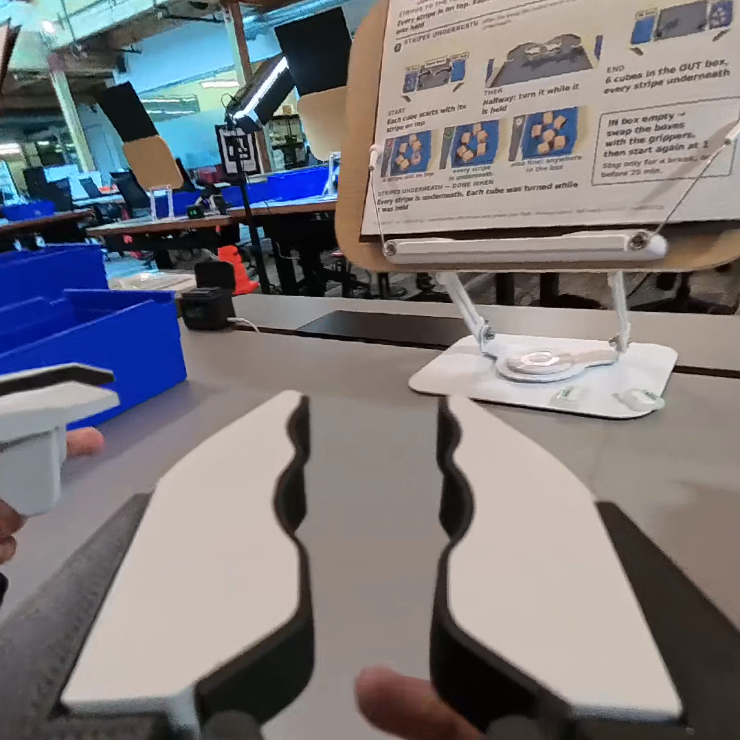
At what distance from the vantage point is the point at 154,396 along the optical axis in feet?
2.055

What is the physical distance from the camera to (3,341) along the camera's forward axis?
0.675 meters

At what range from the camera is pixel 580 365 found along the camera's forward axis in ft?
1.723

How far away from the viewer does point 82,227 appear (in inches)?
178.64

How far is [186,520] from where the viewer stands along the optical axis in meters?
0.087

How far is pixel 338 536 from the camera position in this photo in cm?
34.5

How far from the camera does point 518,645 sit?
0.218 ft

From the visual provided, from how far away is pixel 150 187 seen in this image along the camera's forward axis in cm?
288.4

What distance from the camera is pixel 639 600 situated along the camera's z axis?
73 millimetres
